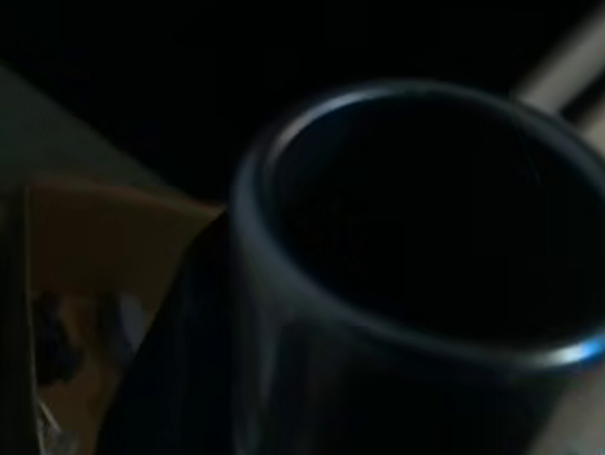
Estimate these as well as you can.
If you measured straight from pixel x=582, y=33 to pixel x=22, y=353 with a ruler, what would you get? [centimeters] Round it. Approximately 59cm.
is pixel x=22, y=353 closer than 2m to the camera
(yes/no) yes
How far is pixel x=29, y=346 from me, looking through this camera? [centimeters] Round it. It's about 71cm away.
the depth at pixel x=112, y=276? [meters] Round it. 0.87m.
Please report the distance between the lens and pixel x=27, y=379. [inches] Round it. Around 28in.
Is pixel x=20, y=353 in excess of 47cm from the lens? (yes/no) yes
